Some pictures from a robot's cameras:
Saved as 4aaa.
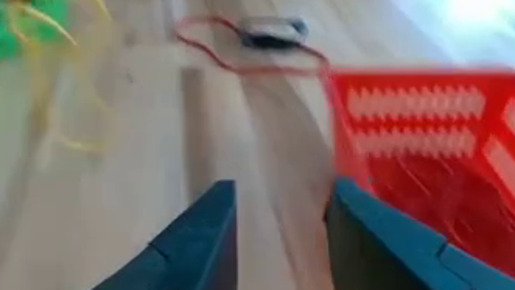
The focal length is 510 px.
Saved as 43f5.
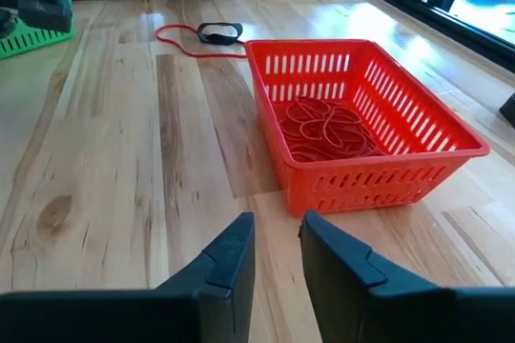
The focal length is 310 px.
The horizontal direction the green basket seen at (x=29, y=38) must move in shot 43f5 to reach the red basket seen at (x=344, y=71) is right.
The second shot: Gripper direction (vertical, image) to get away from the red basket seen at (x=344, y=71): down.
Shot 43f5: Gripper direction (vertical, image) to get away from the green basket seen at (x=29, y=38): down.
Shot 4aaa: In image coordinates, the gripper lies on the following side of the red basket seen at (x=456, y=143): left.
